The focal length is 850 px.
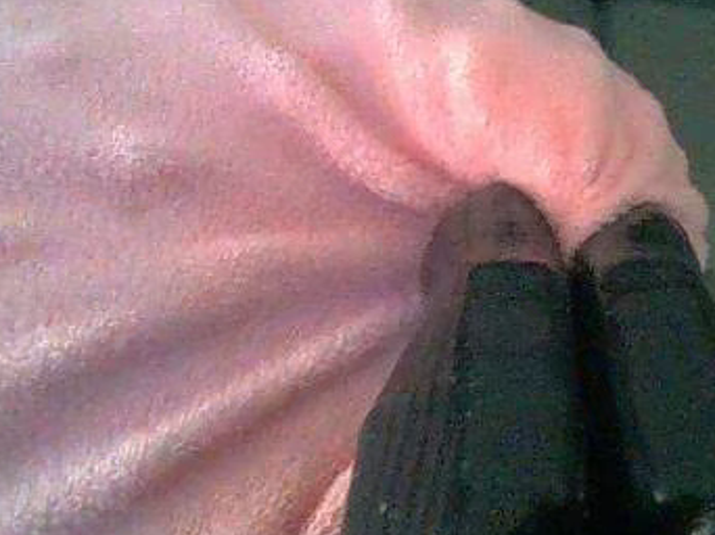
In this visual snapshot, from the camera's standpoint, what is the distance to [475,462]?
5.9 centimetres

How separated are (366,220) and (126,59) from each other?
3.5 cm

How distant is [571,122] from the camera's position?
3.90 inches

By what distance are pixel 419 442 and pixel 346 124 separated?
0.177ft

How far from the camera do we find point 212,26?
10.9 centimetres

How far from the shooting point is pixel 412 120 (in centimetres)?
10.7

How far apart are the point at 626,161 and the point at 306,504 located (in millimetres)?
53

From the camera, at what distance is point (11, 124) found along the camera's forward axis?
101mm

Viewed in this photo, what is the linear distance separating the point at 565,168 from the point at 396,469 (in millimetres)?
46

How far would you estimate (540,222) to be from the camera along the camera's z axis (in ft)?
0.294

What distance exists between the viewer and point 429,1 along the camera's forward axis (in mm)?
112

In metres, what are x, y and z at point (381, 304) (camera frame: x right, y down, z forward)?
(0.003, 0.004, 0.107)

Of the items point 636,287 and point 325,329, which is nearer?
point 636,287

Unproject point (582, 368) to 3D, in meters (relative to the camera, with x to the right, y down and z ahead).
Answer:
(0.020, 0.009, 0.073)

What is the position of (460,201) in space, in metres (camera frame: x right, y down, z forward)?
(0.012, -0.008, 0.100)

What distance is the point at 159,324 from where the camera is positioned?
0.324 feet

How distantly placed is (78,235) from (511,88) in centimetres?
5.2

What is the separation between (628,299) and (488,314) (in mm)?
12

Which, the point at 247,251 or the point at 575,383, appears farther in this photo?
the point at 247,251

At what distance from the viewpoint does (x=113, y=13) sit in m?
0.110
